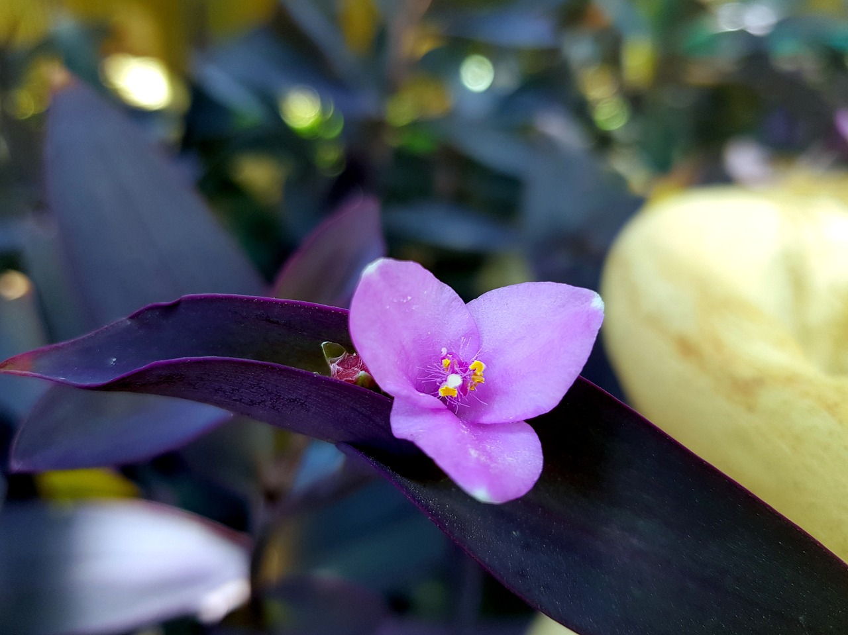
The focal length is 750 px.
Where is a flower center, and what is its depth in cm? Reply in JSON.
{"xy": [457, 377], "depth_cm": 7.6}
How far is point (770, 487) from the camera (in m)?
0.096
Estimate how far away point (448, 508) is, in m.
0.077
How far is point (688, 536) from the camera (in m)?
0.080
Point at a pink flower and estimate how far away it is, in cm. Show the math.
Pixel: (472, 367)
Opposite edges: (357, 287), (542, 413)
Span in pixels = sqrt((542 - 357)^2 + (413 - 287)^2) = 224 px
Real span: about 2.2 cm
Distance from the camera = focal length * real span / span in pixels = 750 * 2.2 / 224 = 7.4 cm
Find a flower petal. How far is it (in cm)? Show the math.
Pixel: (472, 449)
Opposite edges: (393, 412), (536, 480)
Span in pixels = sqrt((536 - 393)^2 + (480 - 412)^2) = 158 px
Real span: about 1.5 cm
Distance from the camera = focal length * real span / span in pixels = 750 * 1.5 / 158 = 7.1 cm
